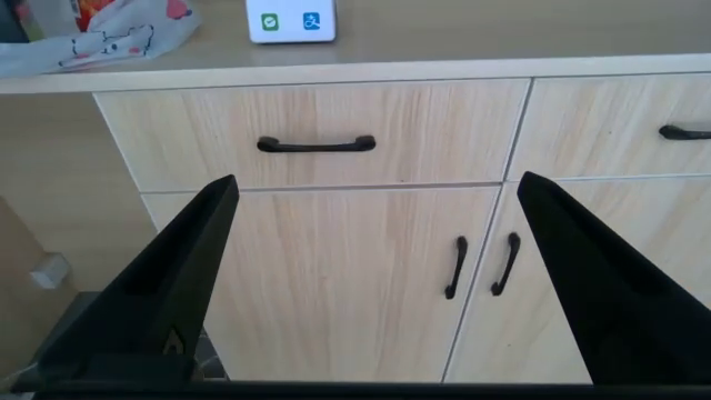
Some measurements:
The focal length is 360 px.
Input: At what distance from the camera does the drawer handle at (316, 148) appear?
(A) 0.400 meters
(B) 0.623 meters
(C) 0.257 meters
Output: (A)
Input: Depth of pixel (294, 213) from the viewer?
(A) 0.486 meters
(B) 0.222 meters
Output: (A)
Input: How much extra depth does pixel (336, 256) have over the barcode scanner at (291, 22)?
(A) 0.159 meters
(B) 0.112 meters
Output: (A)
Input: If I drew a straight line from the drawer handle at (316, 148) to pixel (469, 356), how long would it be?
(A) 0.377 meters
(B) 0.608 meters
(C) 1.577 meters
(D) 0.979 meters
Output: (B)
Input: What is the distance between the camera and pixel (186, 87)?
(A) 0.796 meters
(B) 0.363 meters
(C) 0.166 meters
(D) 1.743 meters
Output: (B)
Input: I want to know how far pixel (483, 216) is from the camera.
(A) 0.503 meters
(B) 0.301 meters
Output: (A)
